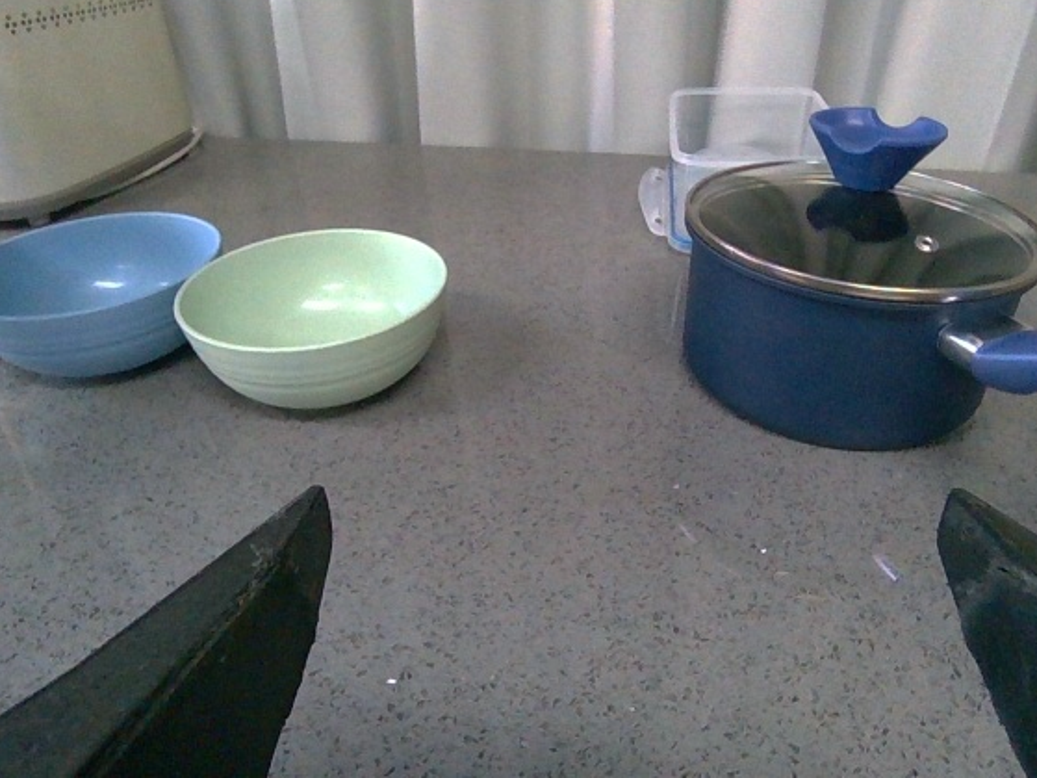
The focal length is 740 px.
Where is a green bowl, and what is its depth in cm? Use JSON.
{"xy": [310, 322], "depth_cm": 43.9}
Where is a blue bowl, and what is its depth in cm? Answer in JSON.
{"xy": [71, 296], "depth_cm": 45.0}
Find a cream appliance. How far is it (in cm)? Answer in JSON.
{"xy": [75, 90], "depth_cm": 61.4}
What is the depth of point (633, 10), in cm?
68.9
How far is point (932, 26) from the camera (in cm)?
66.5
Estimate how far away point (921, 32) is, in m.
0.67
